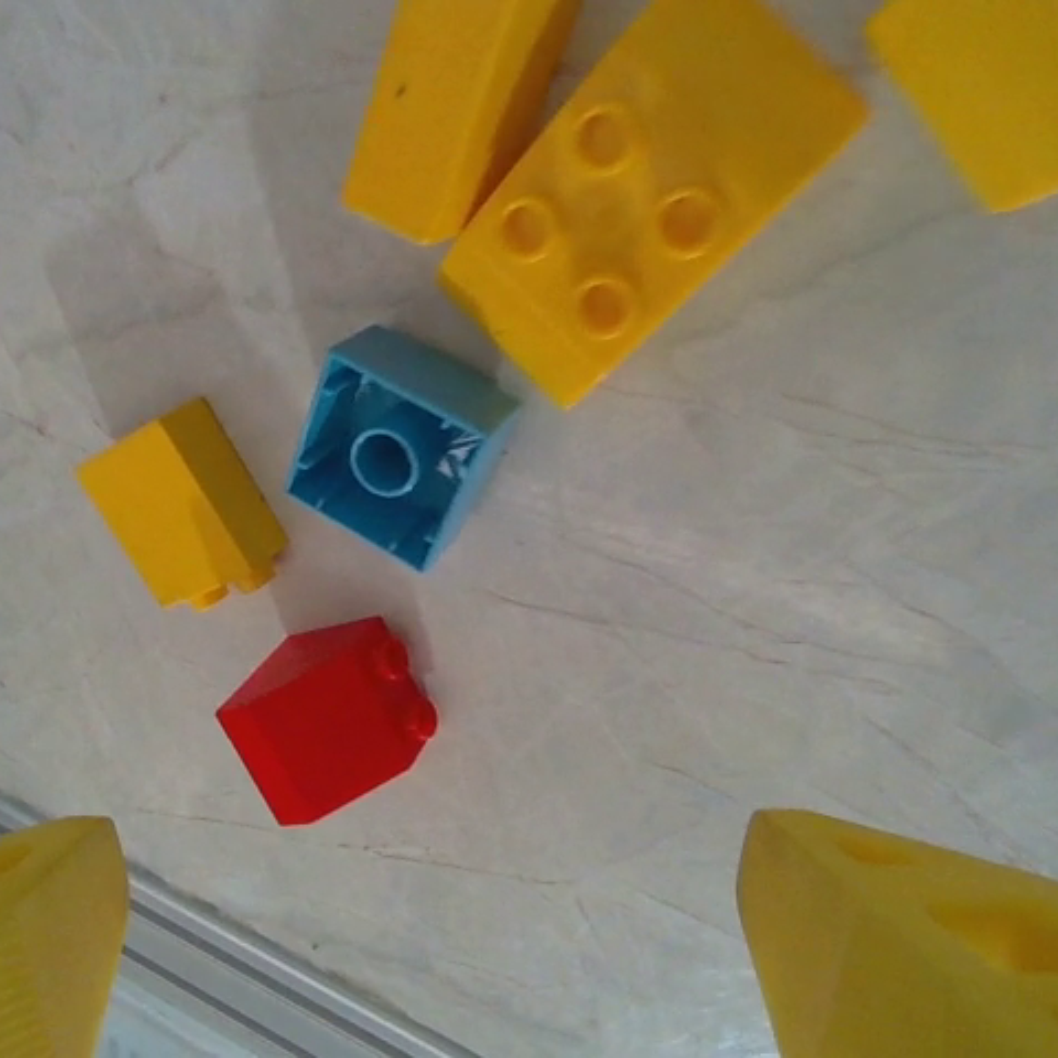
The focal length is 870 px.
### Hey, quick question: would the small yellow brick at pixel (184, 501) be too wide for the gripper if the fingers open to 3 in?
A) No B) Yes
A

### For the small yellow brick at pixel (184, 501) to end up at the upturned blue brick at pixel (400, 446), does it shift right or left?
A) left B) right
B

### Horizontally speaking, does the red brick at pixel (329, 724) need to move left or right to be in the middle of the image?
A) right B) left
A

